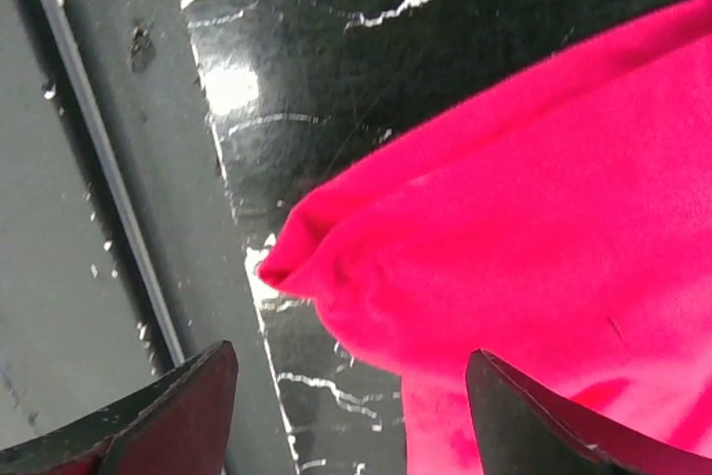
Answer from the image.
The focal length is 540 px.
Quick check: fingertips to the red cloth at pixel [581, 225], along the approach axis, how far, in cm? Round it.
4 cm ahead.
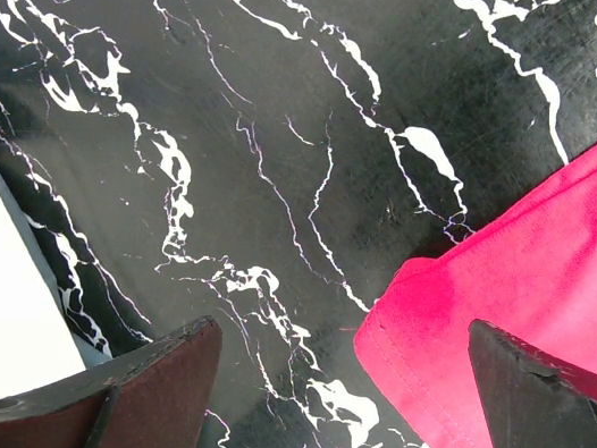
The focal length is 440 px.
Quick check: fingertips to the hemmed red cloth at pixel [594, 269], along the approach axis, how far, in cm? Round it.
2 cm ahead.
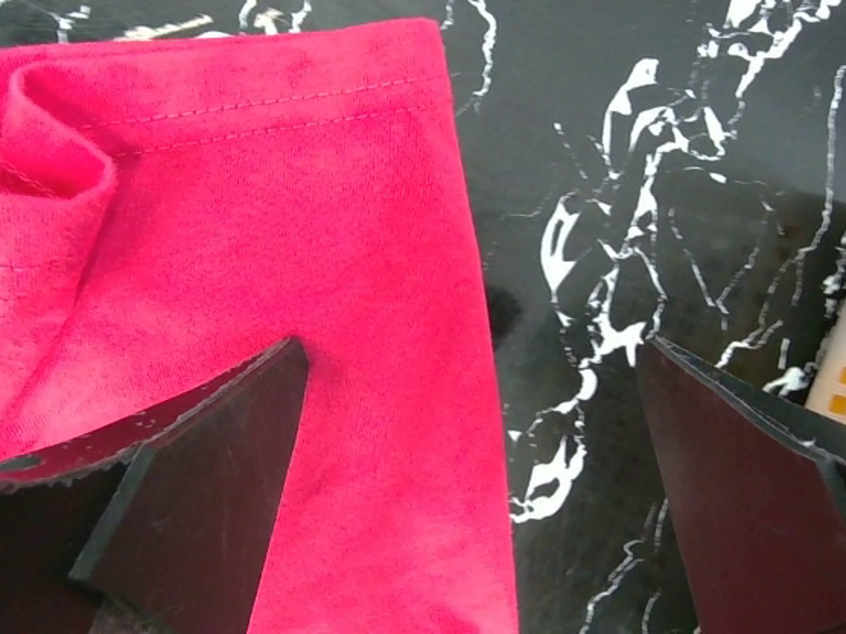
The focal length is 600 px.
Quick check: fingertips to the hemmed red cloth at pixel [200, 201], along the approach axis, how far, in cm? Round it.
2 cm ahead.
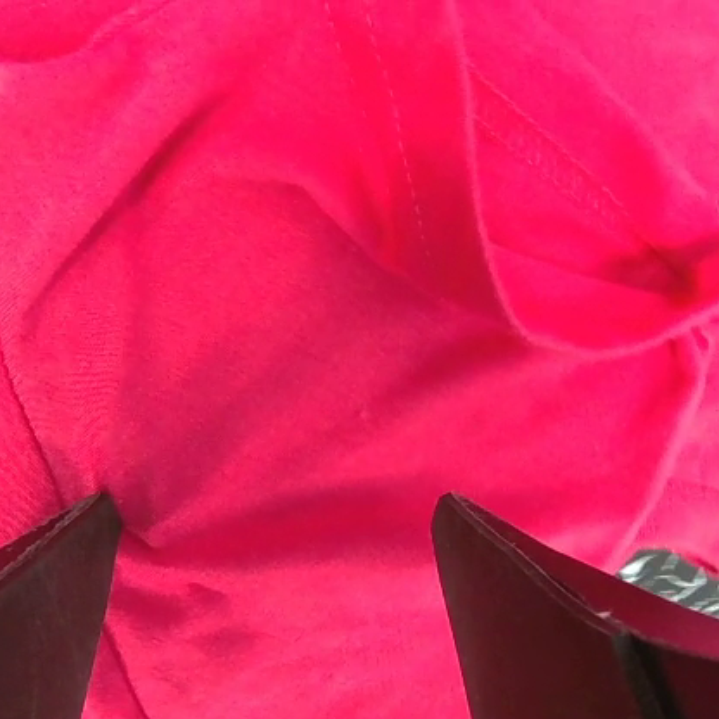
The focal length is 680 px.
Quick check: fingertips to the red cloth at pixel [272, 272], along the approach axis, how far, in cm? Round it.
3 cm ahead.
